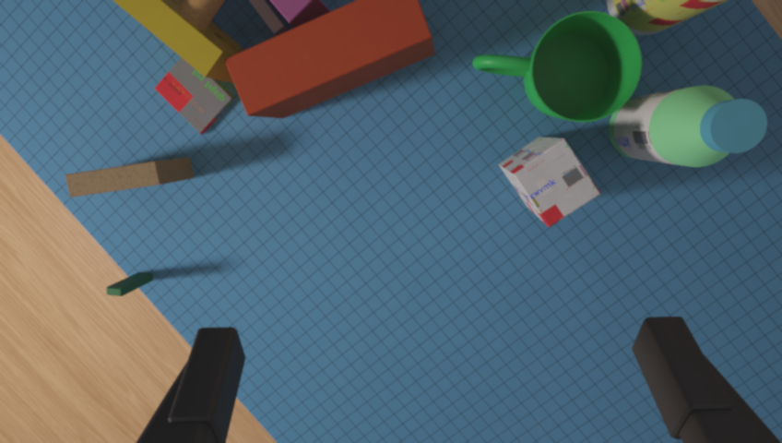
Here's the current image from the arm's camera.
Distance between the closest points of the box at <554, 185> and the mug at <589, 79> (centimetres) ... 1.5
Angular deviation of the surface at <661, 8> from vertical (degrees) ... 0
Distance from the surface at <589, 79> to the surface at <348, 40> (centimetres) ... 20.7
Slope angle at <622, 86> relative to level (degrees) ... 86
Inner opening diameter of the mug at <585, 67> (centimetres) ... 7.5
